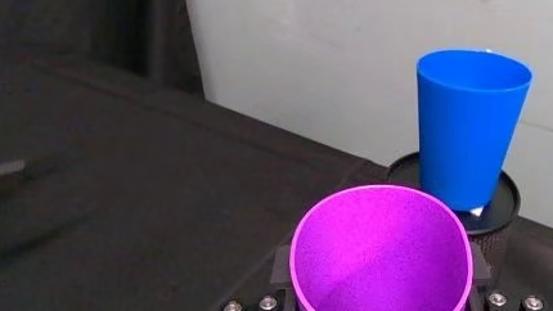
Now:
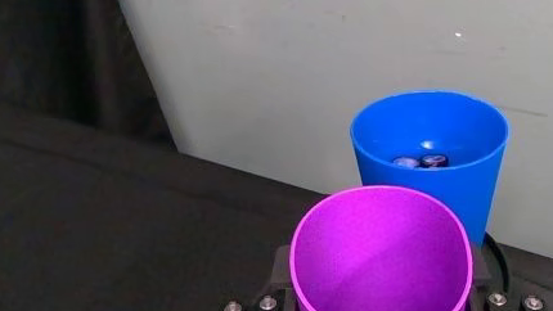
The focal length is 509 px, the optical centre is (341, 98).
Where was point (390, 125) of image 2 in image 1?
[446, 69]
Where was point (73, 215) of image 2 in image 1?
[148, 145]
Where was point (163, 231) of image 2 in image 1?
[225, 166]
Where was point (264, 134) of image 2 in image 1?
[296, 125]
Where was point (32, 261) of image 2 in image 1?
[116, 173]
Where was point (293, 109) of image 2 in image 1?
[328, 105]
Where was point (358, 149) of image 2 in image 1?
[427, 72]
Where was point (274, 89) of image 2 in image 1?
[313, 84]
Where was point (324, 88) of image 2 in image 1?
[360, 87]
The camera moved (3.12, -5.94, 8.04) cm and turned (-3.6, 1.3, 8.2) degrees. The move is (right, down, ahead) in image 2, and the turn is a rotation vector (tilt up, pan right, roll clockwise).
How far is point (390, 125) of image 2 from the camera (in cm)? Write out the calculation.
Match in image 1: (446, 69)
Lens distortion: small
Corrected for the turn = (446, 69) rotated by (3.6, -1.3, -8.2) degrees = (427, 23)
Shift in y = 23 − 125 = -102 px
Pixels from centre = 23 − 98 = -75 px
Depth = (focal length × move down − pixels from centre × move ahead) / shift = (509 × (-5.94) − (-75) × 8.04) / (-102) = (-3023.46 − (-603)) / (-102) = -2420.46 / (-102) = 23.7 cm
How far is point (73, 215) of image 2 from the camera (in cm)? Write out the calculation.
Match in image 1: (148, 145)
Lens distortion: small
Corrected for the turn = (148, 145) rotated by (3.6, -1.3, -8.2) degrees = (142, 141)
Shift in y = 141 − 215 = -74 px
Pixels from centre = 141 − 98 = 43 px
Depth = (focal length × move down − pixels from centre × move ahead) / shift = (509 × (-5.94) − 43 × 8.04) / (-74) = (-3023.46 − 345.72) / (-74) = -3369.18 / (-74) = 45.5 cm
